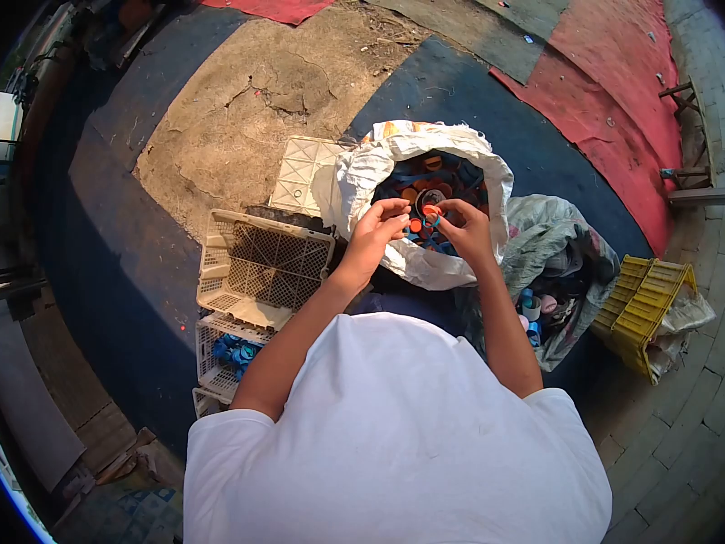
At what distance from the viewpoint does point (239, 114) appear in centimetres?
138.0

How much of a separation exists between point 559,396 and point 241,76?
2.030 m

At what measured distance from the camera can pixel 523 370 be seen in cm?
36.2

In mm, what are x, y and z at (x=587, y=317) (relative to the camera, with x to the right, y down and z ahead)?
(709, 144, 660)

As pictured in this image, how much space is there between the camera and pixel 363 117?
1.329 metres

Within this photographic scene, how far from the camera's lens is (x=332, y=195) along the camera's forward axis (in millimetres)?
559

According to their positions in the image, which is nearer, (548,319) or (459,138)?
(459,138)

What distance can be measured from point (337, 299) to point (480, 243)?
0.247 m

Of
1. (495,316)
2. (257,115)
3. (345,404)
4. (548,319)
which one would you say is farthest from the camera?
(257,115)

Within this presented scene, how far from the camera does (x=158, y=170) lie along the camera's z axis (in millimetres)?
1407

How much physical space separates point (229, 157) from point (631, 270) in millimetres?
2627

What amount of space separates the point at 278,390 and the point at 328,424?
188 mm

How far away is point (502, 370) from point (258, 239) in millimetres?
928

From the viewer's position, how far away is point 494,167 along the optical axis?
1.542 ft

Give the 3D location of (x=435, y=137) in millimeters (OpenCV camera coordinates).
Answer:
(134, -252, 464)

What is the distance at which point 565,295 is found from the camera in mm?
737

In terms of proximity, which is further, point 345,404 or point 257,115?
point 257,115

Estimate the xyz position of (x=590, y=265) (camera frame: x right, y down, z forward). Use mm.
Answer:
(715, -21, 656)

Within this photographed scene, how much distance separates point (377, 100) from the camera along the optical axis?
131.9cm

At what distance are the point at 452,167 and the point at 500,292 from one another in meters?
0.327

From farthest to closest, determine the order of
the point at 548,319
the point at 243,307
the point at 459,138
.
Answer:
the point at 243,307 → the point at 548,319 → the point at 459,138

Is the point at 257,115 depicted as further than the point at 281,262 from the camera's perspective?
Yes

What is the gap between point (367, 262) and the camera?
0.381 metres
